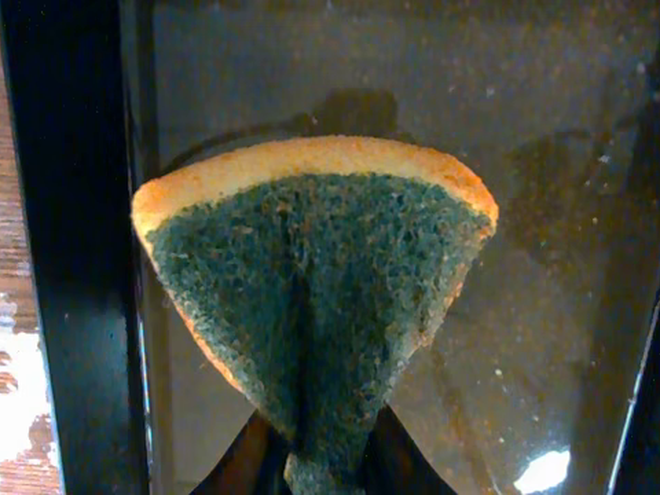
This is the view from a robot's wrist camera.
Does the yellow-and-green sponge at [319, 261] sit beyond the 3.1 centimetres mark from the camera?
Yes.
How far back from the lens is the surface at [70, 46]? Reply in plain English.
Roughly 11.4 centimetres from the viewpoint.
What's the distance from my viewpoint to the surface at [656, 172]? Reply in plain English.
Its depth is about 13.5 centimetres.
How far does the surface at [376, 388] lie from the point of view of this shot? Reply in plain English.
Somewhere near 7.1 centimetres.
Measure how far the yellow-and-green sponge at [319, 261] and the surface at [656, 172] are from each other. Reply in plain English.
Just about 12.1 centimetres.
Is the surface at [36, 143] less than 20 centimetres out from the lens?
Yes.
